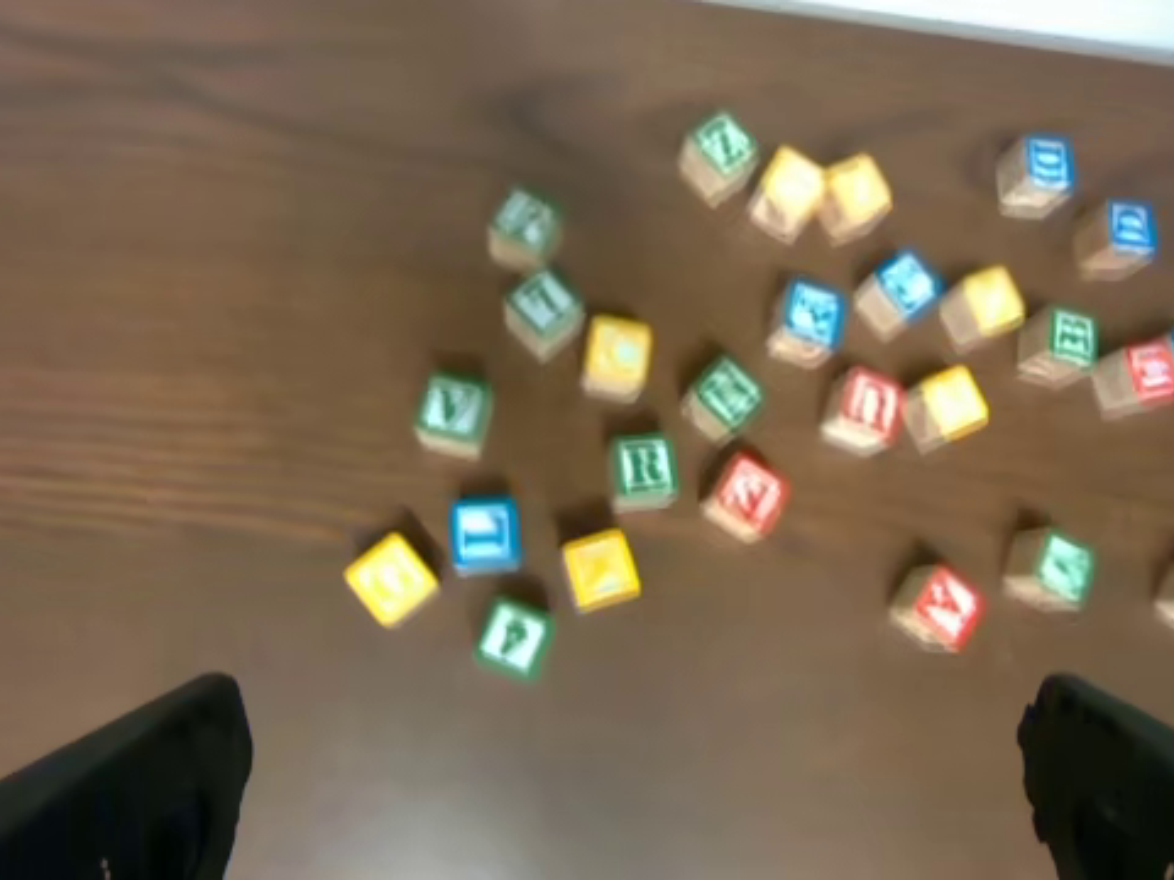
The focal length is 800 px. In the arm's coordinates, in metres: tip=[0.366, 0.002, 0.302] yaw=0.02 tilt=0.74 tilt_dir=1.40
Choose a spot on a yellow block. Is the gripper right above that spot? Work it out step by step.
Yellow block: pixel (392, 583)
Spot straight below the gripper: (522, 675)
Offset right in the image ~ -0.061 m
Offset up in the image ~ 0.039 m
Image right, in the arm's axes = (cos(yaw), sin(yaw)) = (cos(0.02), sin(0.02)) = (1.000, 0.020)
Image up, in the arm's axes = (-sin(yaw), cos(yaw)) = (-0.020, 1.000)
Move = offset right * image right + offset up * image up = -0.061 * (1.000, 0.020) + 0.039 * (-0.020, 1.000) = (-0.062, 0.038) m
Goal = tip + move = (0.366, 0.002) + (-0.062, 0.038) = (0.304, 0.040) m
Length of the move = sqrt((-0.062)**2 + 0.038**2) = 0.073 m
Lined up (within 0.02 m)? 0.073 >= 0.02, so no
